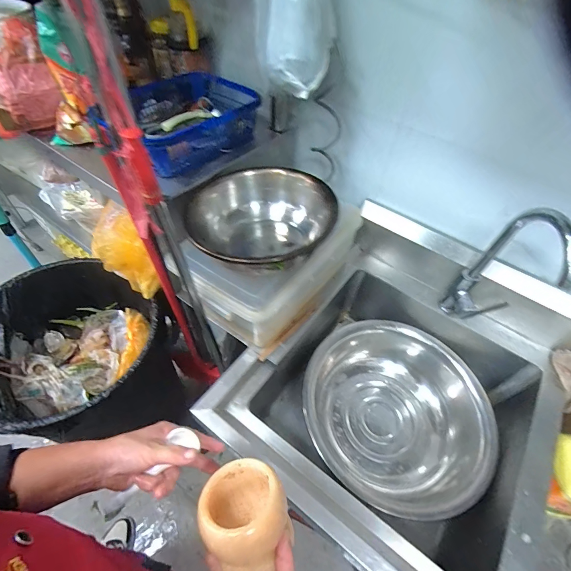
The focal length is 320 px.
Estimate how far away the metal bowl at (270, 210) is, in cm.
69.0
